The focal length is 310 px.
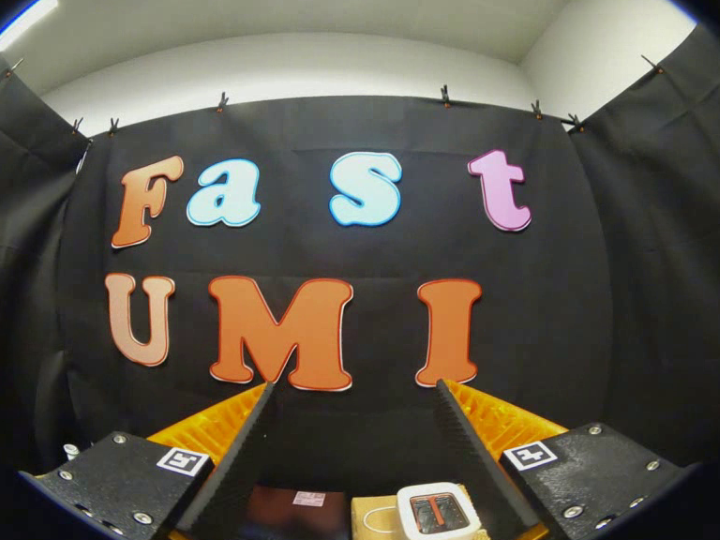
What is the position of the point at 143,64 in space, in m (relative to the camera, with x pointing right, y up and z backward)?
(-1.718, 1.862, -1.407)

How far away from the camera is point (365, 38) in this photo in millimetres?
1880

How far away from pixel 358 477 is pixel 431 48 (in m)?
3.164

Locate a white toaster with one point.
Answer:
(438, 523)

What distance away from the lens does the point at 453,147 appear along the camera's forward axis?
2.689ft

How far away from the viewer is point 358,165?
0.772 metres

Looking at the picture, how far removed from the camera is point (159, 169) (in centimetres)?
76.9

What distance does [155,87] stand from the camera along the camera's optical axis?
1.420 meters

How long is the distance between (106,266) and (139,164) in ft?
1.330

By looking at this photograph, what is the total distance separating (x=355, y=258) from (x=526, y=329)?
0.469 metres

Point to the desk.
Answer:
(374,517)

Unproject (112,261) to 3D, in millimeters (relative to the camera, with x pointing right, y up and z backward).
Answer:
(-749, 22, -713)

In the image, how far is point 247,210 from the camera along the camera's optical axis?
0.732m

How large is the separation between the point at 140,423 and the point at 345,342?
0.701 meters

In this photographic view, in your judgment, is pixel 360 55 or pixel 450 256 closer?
pixel 450 256

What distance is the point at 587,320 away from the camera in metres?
0.677

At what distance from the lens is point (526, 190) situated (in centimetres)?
79.0

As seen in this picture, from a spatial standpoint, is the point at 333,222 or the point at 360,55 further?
the point at 360,55

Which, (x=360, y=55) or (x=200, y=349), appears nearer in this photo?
(x=200, y=349)

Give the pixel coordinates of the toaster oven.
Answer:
(292,532)
